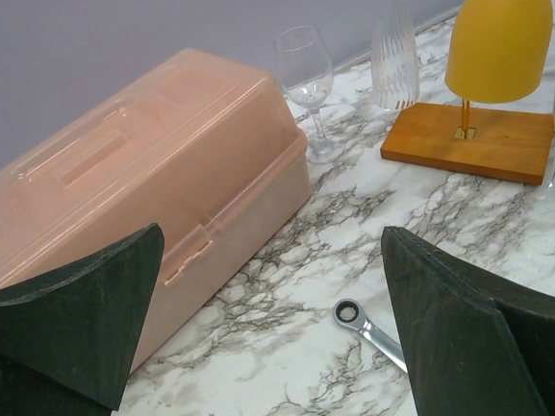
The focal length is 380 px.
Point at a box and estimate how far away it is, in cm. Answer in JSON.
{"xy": [194, 152], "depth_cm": 38.2}
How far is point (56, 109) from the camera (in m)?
0.61
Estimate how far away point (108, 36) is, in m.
0.58
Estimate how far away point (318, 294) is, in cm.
45.5
